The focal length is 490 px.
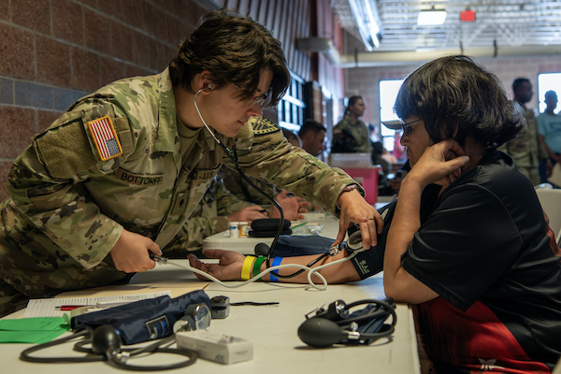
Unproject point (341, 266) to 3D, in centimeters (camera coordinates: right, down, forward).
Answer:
(16, 21, 128)

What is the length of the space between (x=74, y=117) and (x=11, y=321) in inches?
16.8

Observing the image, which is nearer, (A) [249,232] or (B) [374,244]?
(B) [374,244]

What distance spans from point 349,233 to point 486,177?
0.39 m

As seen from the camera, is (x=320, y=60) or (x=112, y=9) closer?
(x=112, y=9)

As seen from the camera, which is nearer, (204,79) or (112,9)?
(204,79)

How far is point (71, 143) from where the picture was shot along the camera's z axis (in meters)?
1.03

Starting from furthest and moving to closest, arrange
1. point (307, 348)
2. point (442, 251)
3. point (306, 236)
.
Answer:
point (306, 236), point (442, 251), point (307, 348)

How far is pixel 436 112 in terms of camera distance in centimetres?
117

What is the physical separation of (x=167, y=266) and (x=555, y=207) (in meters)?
1.37

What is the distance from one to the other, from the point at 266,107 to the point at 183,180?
12.6 inches

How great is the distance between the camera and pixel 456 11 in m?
9.68

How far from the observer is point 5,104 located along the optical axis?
188 centimetres

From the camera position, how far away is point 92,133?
3.36 ft

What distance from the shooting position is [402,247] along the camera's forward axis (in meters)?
1.08

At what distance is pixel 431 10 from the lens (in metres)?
7.96

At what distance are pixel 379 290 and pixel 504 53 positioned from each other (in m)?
10.5

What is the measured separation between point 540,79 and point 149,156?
1328 cm

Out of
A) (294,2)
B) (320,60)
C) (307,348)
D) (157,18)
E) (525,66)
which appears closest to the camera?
(307,348)

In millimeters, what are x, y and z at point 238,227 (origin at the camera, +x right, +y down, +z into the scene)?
(-154, 150, 1822)

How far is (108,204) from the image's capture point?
1221 millimetres

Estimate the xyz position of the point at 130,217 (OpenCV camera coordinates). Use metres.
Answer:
(-0.39, 0.08, 1.27)

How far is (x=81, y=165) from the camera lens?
105 cm
